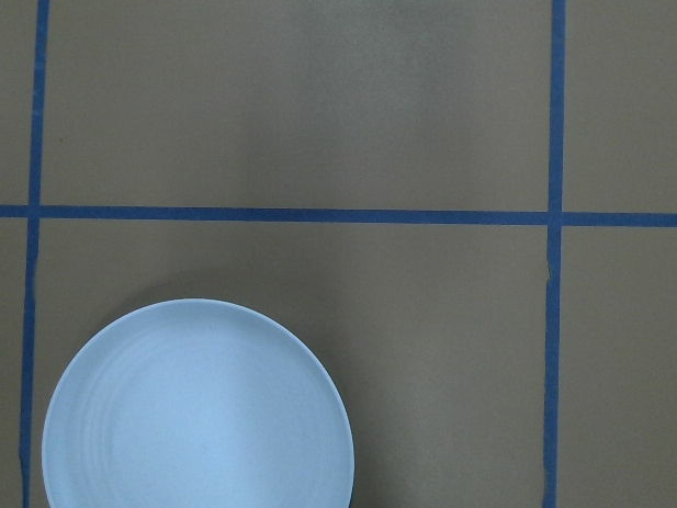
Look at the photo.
measured depth of the point at (559, 72) ... 15.0 inches
viewer distance to the point at (145, 136) ... 15.8 inches
measured depth of the point at (362, 465) ... 15.4 inches
sensor-to-point at (628, 318) distance ... 14.8 inches
the point at (210, 97) camera depth ... 15.7 inches
the point at (559, 72)–the point at (210, 97) distance ... 10.5 inches
distance from camera to the point at (69, 230) ... 15.9 inches
Euclidean distance the point at (628, 318) to the point at (65, 246) ... 17.2 inches
